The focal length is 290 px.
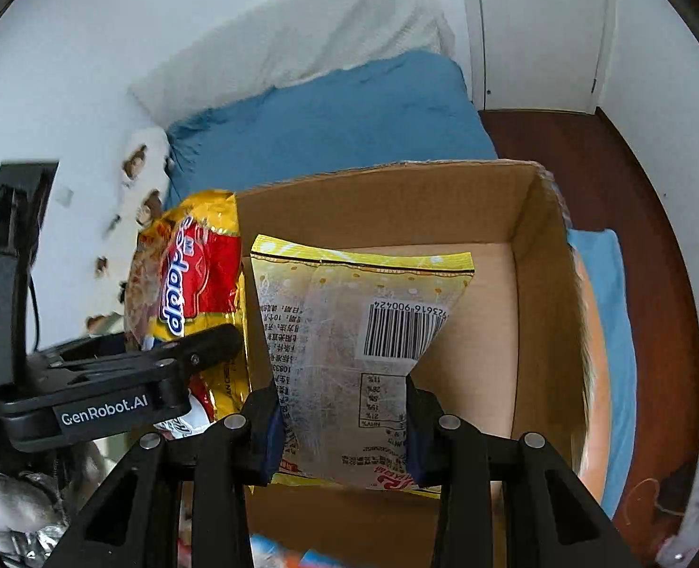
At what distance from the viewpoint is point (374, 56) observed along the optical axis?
3.329 feet

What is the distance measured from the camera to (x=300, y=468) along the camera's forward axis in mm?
102

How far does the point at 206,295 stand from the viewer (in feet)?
0.484

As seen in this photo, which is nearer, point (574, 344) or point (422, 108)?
point (574, 344)

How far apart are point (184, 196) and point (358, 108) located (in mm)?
766

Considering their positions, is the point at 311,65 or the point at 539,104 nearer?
the point at 311,65

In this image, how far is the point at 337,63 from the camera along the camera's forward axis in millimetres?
1048

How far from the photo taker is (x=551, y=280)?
14.8 cm

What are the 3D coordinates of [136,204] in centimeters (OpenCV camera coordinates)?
(-91.4, -35.0, 97.7)

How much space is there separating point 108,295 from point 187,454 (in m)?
1.218

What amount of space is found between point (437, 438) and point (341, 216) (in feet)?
0.631

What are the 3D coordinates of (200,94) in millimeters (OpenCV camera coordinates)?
(-758, -984, 1127)

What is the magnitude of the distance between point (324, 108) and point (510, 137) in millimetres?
1006

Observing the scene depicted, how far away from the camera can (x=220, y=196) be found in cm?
16.0

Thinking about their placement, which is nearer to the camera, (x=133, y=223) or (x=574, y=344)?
(x=574, y=344)

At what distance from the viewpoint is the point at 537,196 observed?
0.525 feet

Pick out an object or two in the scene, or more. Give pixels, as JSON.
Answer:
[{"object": "white door", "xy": [542, 32]}]

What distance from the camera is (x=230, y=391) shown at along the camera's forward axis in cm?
15.5
